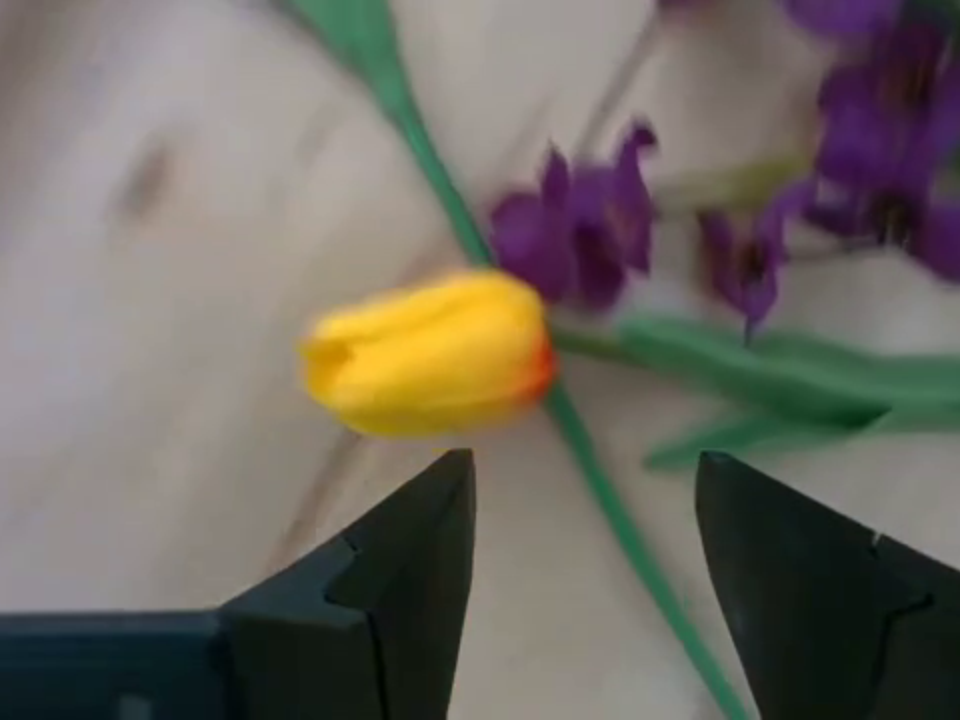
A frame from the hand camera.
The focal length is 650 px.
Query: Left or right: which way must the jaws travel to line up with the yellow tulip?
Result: left
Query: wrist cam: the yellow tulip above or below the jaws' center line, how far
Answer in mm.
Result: up: 19 millimetres
